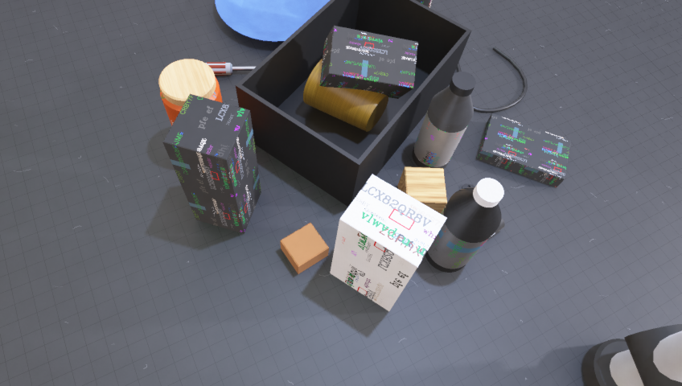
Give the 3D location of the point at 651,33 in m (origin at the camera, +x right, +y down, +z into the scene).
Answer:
(0.597, -0.307, 0.936)

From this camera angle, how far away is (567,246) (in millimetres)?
705

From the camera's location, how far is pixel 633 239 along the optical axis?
0.719 meters

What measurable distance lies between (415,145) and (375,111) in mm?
80

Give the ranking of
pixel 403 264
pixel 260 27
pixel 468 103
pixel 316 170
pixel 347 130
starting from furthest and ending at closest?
pixel 260 27
pixel 347 130
pixel 316 170
pixel 468 103
pixel 403 264

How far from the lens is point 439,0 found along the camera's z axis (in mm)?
933

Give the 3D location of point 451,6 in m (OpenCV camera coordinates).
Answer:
(0.211, -0.356, 0.928)

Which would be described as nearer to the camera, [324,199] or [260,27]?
[324,199]

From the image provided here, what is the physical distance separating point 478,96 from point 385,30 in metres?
0.194

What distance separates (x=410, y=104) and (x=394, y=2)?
215mm

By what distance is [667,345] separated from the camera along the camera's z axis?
49.0cm

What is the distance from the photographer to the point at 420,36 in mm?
790

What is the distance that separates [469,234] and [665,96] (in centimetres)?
56.4

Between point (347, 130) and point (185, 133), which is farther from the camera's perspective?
point (347, 130)

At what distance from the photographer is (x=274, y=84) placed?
725 mm

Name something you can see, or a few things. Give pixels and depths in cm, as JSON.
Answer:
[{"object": "cup", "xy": [345, 101], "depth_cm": 71.1}, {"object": "box", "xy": [383, 241], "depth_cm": 49.7}, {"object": "screwdriver", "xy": [227, 67], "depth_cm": 79.0}]

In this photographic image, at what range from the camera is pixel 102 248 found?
0.649 meters

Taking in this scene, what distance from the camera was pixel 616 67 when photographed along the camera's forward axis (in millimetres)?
885
